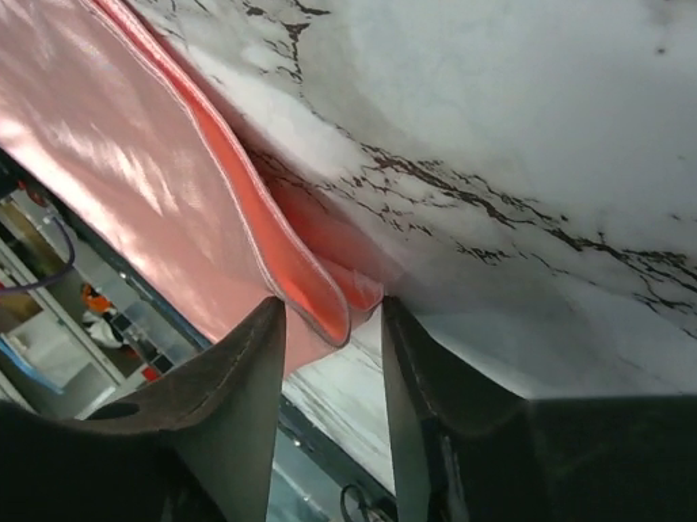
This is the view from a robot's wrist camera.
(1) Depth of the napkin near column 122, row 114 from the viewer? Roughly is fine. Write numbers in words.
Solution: Eight inches.
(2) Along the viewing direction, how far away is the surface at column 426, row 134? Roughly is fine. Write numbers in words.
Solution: Four inches.
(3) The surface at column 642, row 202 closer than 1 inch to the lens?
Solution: Nope.
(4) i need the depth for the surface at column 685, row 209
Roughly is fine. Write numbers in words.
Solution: Three inches.
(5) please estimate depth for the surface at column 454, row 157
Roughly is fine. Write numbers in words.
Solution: Four inches.
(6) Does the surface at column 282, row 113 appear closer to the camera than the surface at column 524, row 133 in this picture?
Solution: Nope.
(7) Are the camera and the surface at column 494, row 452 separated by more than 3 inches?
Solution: Nope.
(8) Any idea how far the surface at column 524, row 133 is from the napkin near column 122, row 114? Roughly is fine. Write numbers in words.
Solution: Six inches.
